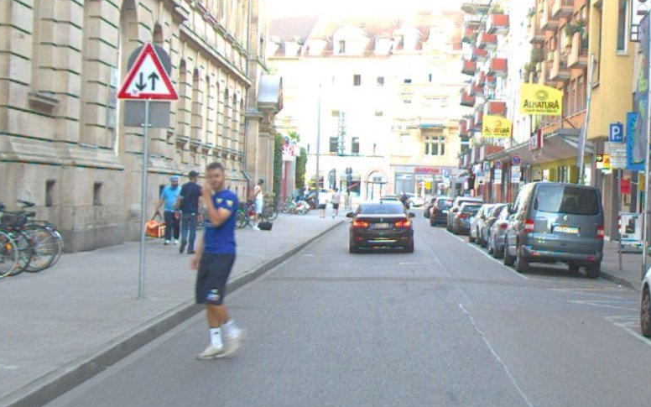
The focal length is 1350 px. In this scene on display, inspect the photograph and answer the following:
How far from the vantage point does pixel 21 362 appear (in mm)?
11076

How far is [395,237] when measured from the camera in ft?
121

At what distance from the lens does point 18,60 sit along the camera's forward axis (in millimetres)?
25250

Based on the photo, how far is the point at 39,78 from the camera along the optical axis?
27.8 m

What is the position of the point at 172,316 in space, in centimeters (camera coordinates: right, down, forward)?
(-176, 124, 1589)

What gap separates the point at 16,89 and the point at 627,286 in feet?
39.5

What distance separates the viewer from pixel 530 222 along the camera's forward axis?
97.2 feet

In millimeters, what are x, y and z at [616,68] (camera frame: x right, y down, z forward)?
(9405, -4159, 43188)

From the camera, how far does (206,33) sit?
55.1m

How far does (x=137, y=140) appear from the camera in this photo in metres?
35.9

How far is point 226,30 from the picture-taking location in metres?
60.2

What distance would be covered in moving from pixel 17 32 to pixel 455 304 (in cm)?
1059

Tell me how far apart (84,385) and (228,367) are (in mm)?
1607

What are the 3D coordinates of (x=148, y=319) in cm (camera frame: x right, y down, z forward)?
(-194, 121, 1511)

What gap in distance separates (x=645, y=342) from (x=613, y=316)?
11.4 feet

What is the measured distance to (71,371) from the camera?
35.9 ft
